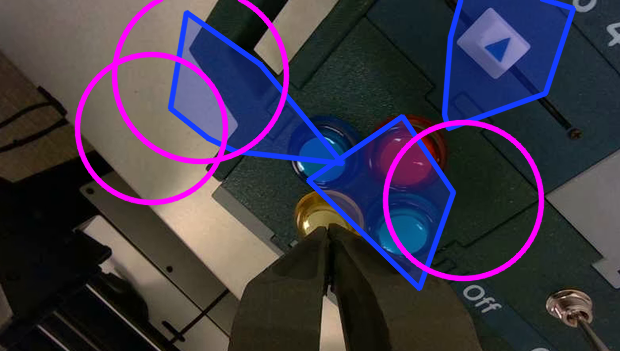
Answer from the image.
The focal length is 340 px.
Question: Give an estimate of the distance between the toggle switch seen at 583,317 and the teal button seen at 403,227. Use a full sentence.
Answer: The toggle switch seen at 583,317 and the teal button seen at 403,227 are 86mm apart.

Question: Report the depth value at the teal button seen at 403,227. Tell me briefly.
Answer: The depth of the teal button seen at 403,227 is 145mm.

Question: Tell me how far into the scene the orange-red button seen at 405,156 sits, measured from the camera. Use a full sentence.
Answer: From where the picture was taken, the orange-red button seen at 405,156 is about 133mm away.

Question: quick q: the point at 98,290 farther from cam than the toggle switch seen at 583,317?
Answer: yes

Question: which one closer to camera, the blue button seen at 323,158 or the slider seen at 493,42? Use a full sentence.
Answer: Of the blue button seen at 323,158 and the slider seen at 493,42, the one in front from the camera's view is the slider.

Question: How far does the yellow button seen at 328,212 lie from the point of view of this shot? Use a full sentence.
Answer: From where the picture was taken, the yellow button seen at 328,212 is about 152mm away.

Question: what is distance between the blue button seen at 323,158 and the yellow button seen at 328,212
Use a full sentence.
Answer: The distance from the blue button seen at 323,158 to the yellow button seen at 328,212 is 26mm.

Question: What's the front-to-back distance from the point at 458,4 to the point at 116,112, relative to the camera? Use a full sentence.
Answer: From the camera, the point at 116,112 is more distant than the point at 458,4 by 152mm.

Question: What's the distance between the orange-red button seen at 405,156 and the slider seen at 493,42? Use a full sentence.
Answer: Measured in 3D, the distance from the orange-red button seen at 405,156 to the slider seen at 493,42 is 49mm.

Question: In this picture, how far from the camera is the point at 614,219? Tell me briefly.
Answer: The point at 614,219 sits 135mm from the camera.

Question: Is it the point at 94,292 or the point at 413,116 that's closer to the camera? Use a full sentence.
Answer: From the camera's viewpoint, the closer of the point at 94,292 and the point at 413,116 is the point at 413,116.

